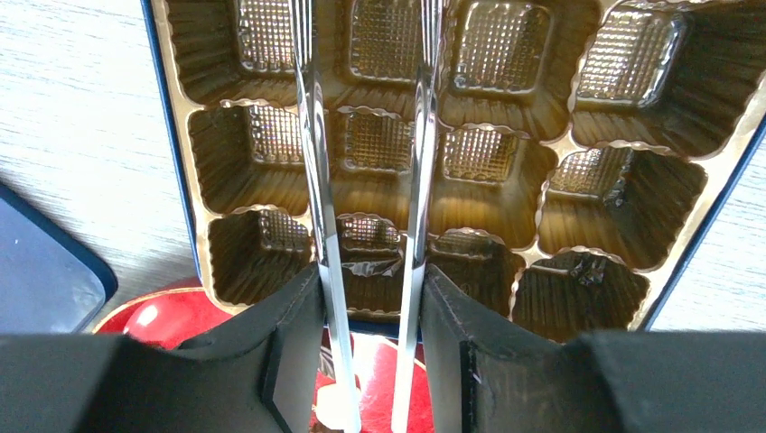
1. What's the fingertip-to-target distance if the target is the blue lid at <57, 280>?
My estimate: 25 cm.
